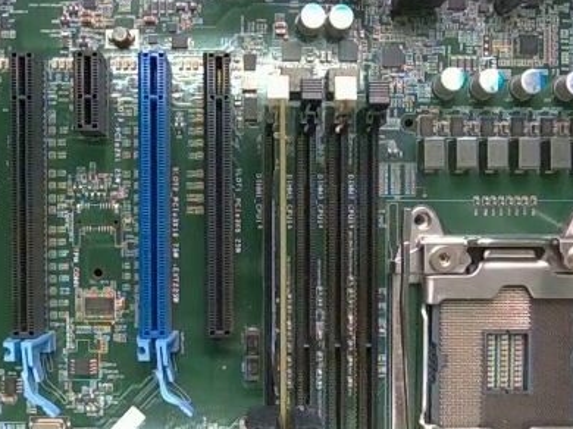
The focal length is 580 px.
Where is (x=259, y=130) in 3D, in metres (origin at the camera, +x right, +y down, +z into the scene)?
(-0.009, -0.028, 0.193)

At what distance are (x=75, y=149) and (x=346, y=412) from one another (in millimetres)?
125

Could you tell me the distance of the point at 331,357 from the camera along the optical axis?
0.627ft

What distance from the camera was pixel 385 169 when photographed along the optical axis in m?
0.20

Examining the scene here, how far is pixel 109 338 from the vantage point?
187 millimetres

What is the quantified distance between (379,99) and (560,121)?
7.0 centimetres

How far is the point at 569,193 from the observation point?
0.20 meters

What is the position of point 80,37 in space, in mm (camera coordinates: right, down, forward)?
(-68, -59, 189)

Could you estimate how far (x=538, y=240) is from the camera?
0.20m

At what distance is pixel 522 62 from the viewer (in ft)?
0.66

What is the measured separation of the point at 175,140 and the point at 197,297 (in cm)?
5.3

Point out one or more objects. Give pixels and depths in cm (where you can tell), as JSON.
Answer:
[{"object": "motherboard", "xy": [97, 243], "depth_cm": 18.8}, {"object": "ram", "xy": [284, 259]}]

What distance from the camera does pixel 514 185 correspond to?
20.0cm

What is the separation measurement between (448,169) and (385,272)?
0.04 m

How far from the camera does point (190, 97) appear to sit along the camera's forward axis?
0.19 metres
